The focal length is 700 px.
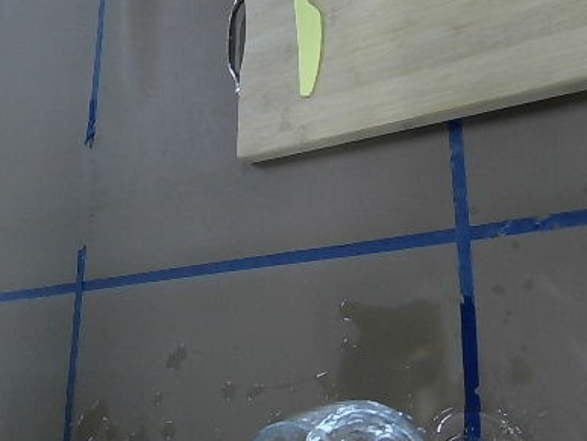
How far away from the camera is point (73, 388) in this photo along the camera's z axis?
2.197ft

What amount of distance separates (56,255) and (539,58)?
1.673 feet

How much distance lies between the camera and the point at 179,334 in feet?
1.979

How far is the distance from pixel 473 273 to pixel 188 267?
10.27 inches

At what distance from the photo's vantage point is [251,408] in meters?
0.542

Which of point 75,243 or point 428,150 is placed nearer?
point 428,150

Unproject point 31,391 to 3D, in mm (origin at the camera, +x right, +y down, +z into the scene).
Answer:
(-261, 171, 707)

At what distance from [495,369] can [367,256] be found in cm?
12.2

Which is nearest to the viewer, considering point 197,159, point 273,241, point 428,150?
point 428,150

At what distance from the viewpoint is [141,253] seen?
653 mm

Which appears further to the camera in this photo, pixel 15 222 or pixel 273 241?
pixel 15 222

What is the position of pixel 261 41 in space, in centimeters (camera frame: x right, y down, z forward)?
(-2.7, -15.1, 59.3)

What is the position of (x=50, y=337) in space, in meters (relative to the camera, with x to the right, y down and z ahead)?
(-0.241, 0.116, 0.706)

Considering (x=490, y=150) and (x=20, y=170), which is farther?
(x=20, y=170)

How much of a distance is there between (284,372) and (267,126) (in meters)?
0.196

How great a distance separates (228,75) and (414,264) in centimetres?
26.2

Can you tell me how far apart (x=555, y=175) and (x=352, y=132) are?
151 millimetres

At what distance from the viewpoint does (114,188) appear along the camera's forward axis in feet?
2.285

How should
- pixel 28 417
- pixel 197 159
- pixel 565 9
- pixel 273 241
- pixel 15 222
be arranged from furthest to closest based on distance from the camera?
pixel 15 222 > pixel 28 417 > pixel 197 159 > pixel 273 241 > pixel 565 9

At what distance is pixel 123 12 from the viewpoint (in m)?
0.747

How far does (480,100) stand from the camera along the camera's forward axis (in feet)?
1.522

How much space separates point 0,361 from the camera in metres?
0.747

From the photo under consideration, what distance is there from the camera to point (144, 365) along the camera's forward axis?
2.035ft
